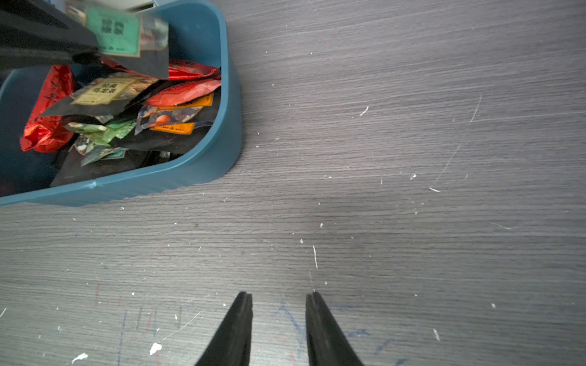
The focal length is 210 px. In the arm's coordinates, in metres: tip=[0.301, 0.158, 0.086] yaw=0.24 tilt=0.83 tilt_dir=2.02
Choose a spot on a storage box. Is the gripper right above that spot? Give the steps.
Storage box: at (206, 165)
Where the gripper would land: (306, 285)
Offset right in the picture ~ -0.072 m
Offset up in the picture ~ 0.085 m
Picture right, in the arm's axes = (cos(yaw), sin(yaw)) = (cos(0.24), sin(0.24)) = (0.971, 0.238)
Picture up, in the arm's axes = (-sin(yaw), cos(yaw)) = (-0.238, 0.971)
Move = offset right * picture right + offset up * picture up = -0.072 * (0.971, 0.238) + 0.085 * (-0.238, 0.971) = (-0.090, 0.065) m
Goal = tip + move = (0.301, 0.158) + (-0.090, 0.065) = (0.211, 0.223) m
Length of the move = sqrt((-0.090)**2 + 0.065**2) = 0.111 m
Lined up (within 0.02 m)? 0.111 >= 0.02, so no
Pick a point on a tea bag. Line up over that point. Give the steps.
Tea bag: at (114, 31)
Where the gripper would land: (306, 285)
Offset right in the picture ~ -0.125 m
Offset up in the picture ~ 0.164 m
Picture right, in the arm's axes = (cos(yaw), sin(yaw)) = (cos(0.24), sin(0.24)) = (0.971, 0.238)
Picture up, in the arm's axes = (-sin(yaw), cos(yaw)) = (-0.238, 0.971)
Move = offset right * picture right + offset up * picture up = -0.125 * (0.971, 0.238) + 0.164 * (-0.238, 0.971) = (-0.160, 0.129) m
Goal = tip + move = (0.301, 0.158) + (-0.160, 0.129) = (0.141, 0.287) m
Length of the move = sqrt((-0.160)**2 + 0.129**2) = 0.206 m
Already lined up (within 0.02 m)? 0.206 >= 0.02, so no
